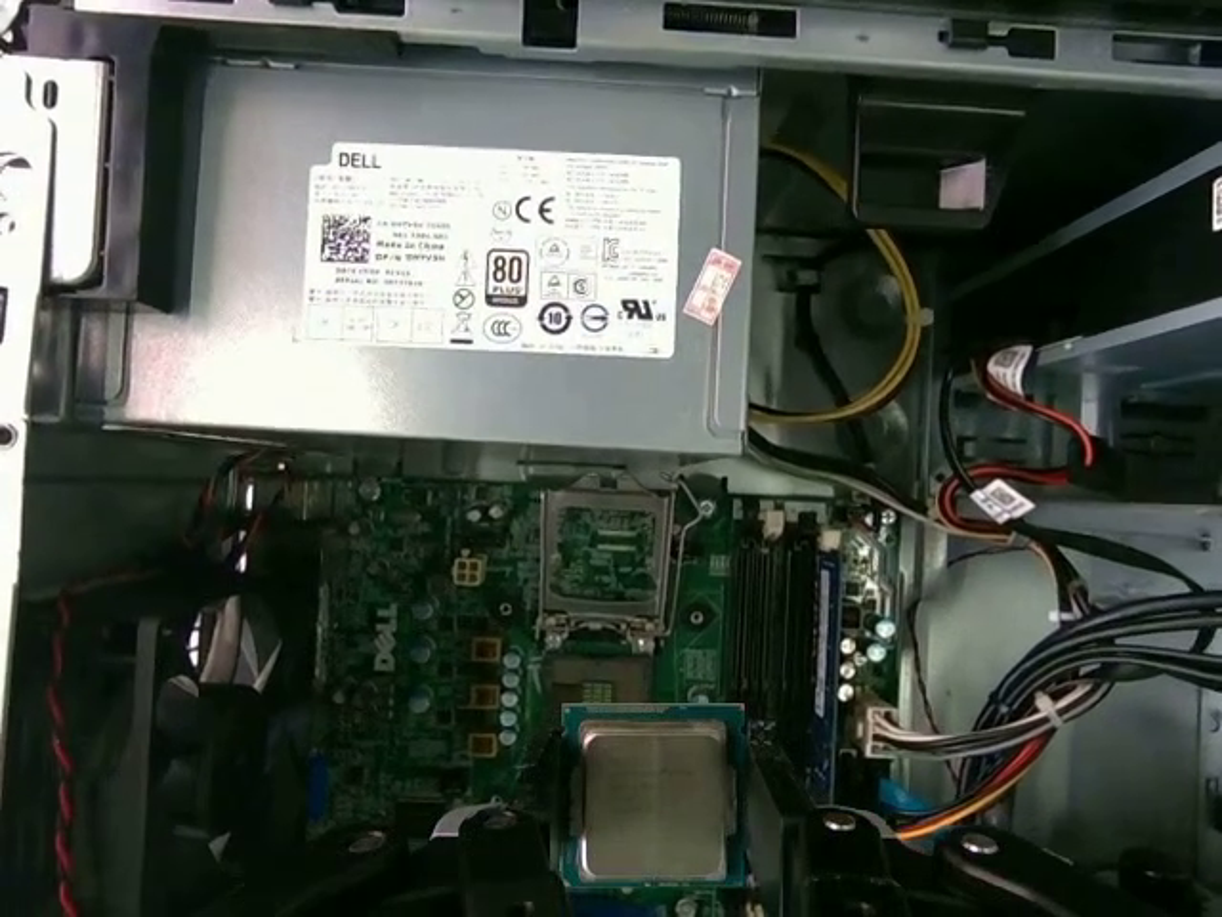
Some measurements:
If a sonar at the camera pinged, whose echo would come back first, the cpu or the socket?
a) the socket
b) the cpu
Answer:
b)
Using a camera frame where z increases straight out from the lens, is the z value of the socket smaller than that of the cpu?
a) yes
b) no
Answer:
b)
